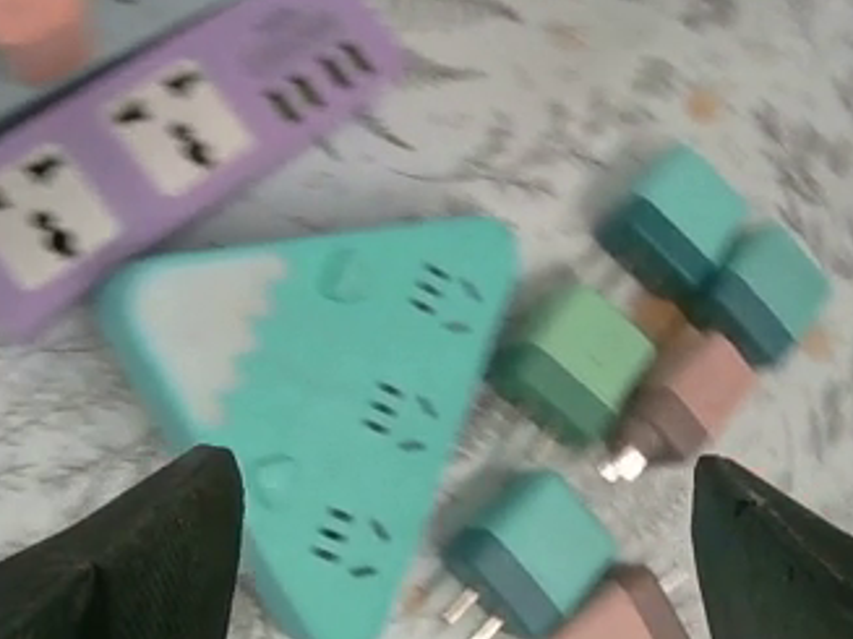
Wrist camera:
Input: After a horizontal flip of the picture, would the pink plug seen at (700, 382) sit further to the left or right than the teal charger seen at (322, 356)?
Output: left
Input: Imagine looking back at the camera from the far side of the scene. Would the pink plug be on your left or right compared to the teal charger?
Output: left
